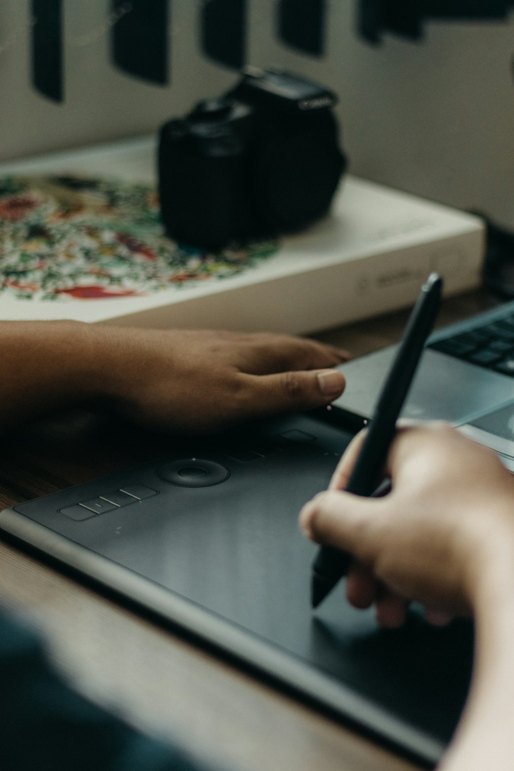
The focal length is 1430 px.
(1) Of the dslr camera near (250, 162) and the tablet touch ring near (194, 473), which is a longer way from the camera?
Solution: The dslr camera
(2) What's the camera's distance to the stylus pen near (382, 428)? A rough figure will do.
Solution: Approx. 597 mm
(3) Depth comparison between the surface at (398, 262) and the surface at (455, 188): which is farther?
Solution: The surface at (455, 188)
